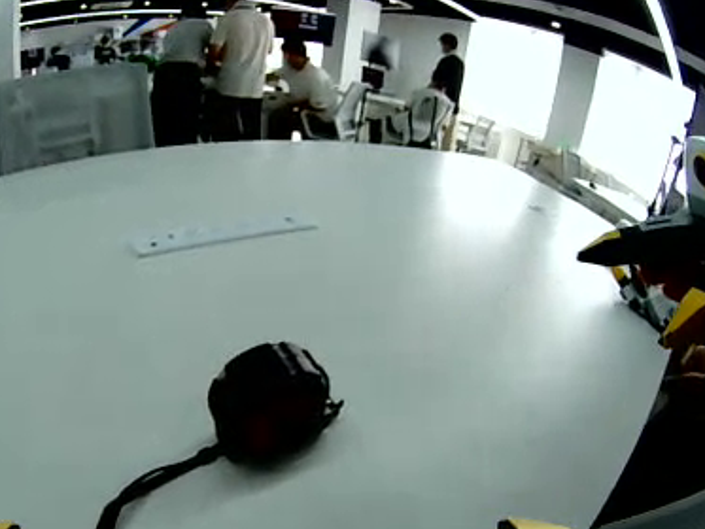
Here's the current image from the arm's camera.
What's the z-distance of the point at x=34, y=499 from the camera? 17.8 centimetres
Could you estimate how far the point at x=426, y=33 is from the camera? 559.4 centimetres
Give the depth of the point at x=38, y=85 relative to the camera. 75.9 centimetres
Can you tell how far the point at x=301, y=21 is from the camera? 372.7 centimetres
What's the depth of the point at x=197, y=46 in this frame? 233.9 centimetres
